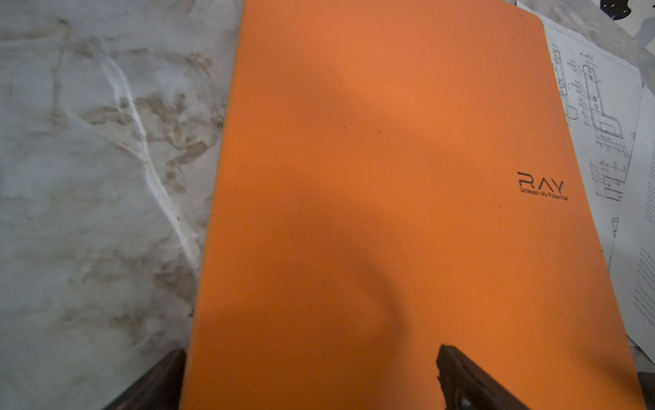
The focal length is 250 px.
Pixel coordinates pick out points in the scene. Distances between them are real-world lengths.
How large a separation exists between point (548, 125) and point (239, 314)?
0.759 feet

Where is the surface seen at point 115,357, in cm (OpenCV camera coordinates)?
(-8.3, 5.5, 8.9)

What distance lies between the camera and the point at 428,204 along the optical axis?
13.1 cm

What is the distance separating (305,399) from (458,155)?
13.9 cm

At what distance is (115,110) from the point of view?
0.369 feet

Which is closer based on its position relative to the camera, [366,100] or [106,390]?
[106,390]

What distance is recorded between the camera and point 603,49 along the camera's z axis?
0.31 m

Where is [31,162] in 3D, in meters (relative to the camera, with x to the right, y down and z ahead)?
(-0.122, -0.017, 0.097)

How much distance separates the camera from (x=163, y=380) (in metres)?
0.07

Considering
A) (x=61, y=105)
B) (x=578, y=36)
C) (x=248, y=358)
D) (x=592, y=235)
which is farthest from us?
(x=578, y=36)

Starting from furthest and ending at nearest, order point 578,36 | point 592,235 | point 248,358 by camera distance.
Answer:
point 578,36 > point 592,235 > point 248,358

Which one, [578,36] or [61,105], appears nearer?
[61,105]

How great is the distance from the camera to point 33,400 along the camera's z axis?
0.08 m

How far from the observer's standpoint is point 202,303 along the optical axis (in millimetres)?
85

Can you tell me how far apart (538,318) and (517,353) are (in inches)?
0.94

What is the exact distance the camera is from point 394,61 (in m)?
0.15

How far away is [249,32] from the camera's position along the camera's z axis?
0.12m

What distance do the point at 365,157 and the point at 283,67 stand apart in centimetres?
5.7

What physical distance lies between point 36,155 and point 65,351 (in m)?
0.07

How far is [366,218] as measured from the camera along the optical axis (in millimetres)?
117

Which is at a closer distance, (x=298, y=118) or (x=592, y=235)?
(x=298, y=118)

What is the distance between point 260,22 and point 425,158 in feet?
0.35

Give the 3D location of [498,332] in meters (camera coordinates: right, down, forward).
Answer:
(0.086, 0.060, 0.126)
